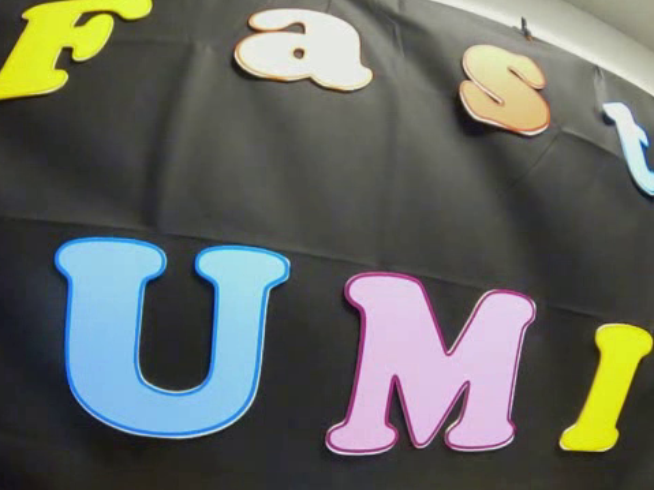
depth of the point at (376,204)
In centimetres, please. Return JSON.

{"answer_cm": 69.0}

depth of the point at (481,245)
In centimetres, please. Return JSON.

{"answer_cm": 72.0}

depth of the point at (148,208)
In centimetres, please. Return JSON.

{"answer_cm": 60.3}

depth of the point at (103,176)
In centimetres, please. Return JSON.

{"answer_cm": 59.5}

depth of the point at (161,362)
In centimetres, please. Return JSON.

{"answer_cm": 56.1}

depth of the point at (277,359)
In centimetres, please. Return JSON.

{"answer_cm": 60.3}

